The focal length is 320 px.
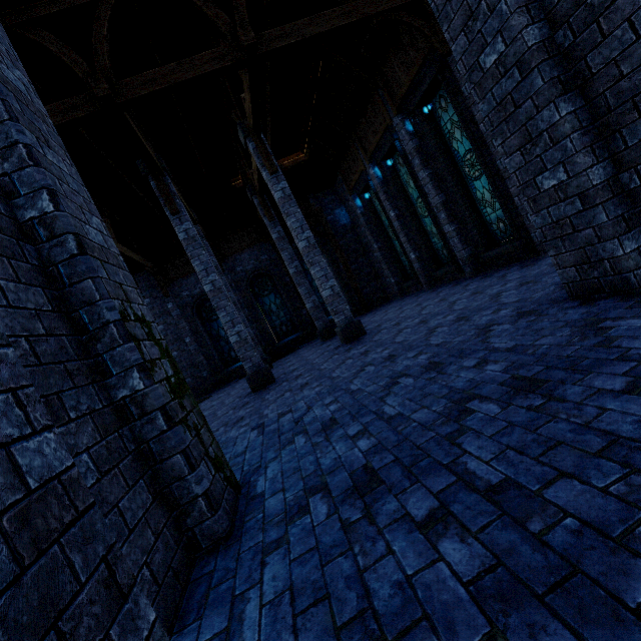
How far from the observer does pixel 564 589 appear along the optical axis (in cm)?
114

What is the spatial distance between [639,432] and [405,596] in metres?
1.42

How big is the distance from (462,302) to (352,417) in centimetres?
468

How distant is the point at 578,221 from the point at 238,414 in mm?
6760

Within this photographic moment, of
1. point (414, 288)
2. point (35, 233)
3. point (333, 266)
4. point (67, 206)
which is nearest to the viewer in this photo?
point (35, 233)

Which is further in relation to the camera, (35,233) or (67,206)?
(67,206)

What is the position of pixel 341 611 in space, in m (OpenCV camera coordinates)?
(0.09, 1.34, 1.47)

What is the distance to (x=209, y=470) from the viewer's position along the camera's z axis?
8.91ft

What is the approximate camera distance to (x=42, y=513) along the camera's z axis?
3.64 feet

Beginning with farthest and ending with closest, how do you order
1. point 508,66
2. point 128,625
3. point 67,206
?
point 508,66 > point 67,206 > point 128,625

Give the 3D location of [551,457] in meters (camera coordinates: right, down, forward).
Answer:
(1.26, 0.75, 1.75)

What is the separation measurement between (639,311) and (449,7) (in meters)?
3.84

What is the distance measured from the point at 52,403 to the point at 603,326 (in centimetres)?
425

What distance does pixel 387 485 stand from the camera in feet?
7.22

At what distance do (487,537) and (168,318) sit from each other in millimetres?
17024

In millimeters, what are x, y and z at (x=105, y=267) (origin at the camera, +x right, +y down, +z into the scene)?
(-1798, -440, 2682)

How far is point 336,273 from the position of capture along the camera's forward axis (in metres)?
17.4

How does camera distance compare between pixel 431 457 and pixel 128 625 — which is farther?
pixel 431 457

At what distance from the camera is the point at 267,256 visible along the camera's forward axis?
17109 mm

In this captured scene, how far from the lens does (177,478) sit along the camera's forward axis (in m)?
2.45

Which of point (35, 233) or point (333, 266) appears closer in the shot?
point (35, 233)

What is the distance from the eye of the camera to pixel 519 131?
11.7 feet

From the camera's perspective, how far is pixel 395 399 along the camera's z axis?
11.9 feet
